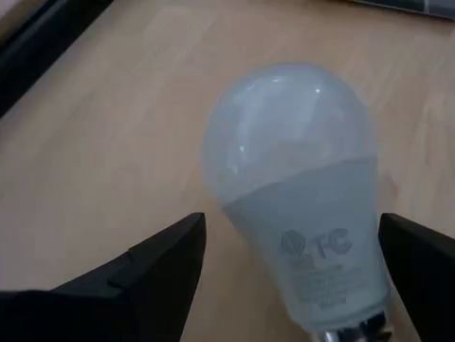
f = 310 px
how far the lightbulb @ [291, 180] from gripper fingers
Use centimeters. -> Roughly 2.0 cm.
